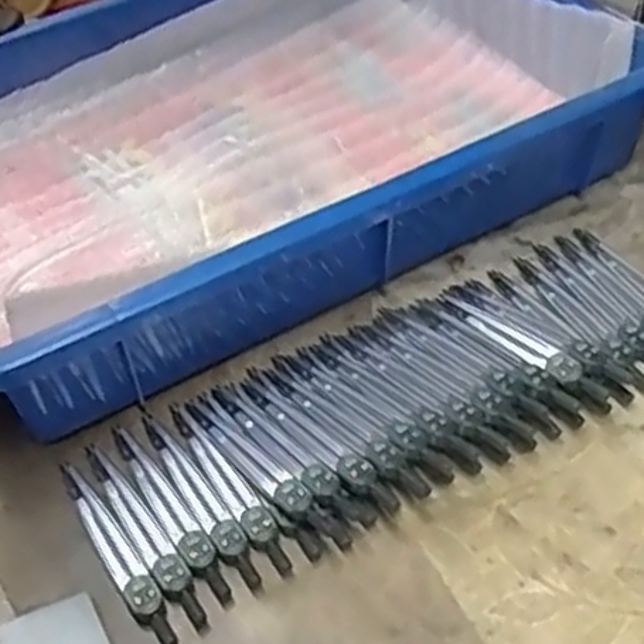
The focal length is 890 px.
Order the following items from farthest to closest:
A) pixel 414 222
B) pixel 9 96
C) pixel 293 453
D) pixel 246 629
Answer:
pixel 9 96 → pixel 414 222 → pixel 293 453 → pixel 246 629

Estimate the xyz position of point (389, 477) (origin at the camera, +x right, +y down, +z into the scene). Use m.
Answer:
(0.031, 0.070, 0.400)

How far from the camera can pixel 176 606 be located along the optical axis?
0.368 meters

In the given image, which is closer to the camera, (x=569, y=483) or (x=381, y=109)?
(x=569, y=483)

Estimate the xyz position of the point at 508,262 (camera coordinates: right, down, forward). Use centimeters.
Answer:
(10.6, -3.4, 51.2)

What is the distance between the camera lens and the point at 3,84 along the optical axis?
0.590m

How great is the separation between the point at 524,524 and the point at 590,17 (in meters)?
0.312

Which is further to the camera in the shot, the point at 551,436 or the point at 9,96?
the point at 9,96

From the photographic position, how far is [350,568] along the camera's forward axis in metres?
0.384

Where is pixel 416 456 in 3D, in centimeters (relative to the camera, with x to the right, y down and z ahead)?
(4.3, 6.2, 40.6)

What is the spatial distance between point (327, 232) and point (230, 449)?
4.48 inches

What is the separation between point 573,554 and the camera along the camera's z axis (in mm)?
385

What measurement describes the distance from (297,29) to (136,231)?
9.13 inches

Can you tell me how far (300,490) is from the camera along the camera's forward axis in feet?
1.281

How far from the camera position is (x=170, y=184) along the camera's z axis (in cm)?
54.9

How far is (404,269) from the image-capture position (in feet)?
1.636

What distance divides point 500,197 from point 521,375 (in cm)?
12.0

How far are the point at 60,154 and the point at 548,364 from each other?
338 mm

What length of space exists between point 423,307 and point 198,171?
17.1cm

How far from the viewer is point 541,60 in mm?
587

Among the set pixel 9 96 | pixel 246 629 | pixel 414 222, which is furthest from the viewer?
pixel 9 96

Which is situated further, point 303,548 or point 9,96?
point 9,96

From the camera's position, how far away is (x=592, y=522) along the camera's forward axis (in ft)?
1.295
